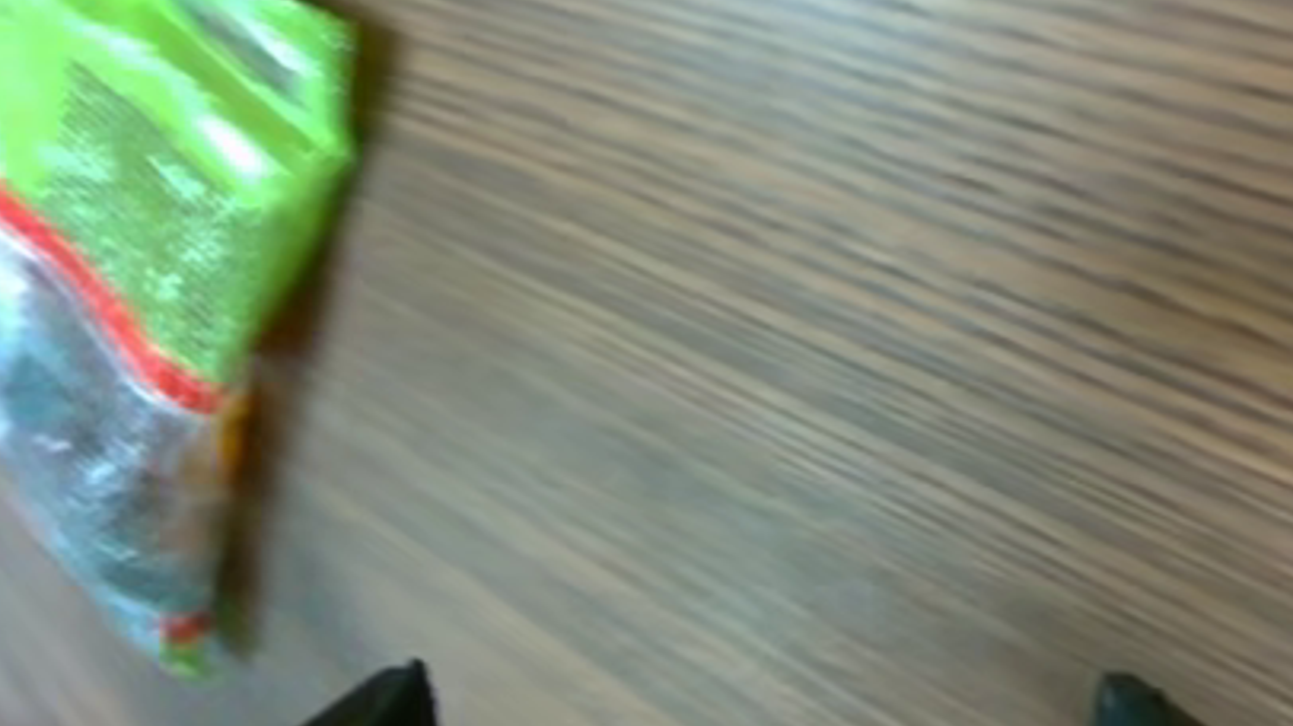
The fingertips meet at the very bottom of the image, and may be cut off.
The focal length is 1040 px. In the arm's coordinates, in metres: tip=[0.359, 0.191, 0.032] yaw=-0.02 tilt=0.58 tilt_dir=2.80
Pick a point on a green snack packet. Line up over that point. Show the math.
Green snack packet: pixel (109, 84)
Going straight down, the gripper lands at: (949, 538)
Error right in the image ~ -0.169 m
Error up in the image ~ 0.057 m
Image right, in the arm's axes = (cos(yaw), sin(yaw)) = (cos(-0.02), sin(-0.02)) = (1.000, -0.020)
Image up, in the arm's axes = (-sin(yaw), cos(yaw)) = (0.020, 1.000)
Move = error right * image right + error up * image up = -0.169 * (1.000, -0.020) + 0.057 * (0.020, 1.000) = (-0.168, 0.060) m
New position = tip + move = (0.359, 0.191) + (-0.168, 0.060) = (0.191, 0.251) m
Length of the move = sqrt((-0.168)**2 + 0.060**2) = 0.178 m
Lined up to begin with (within 0.02 m)? 0.178 >= 0.02, so no
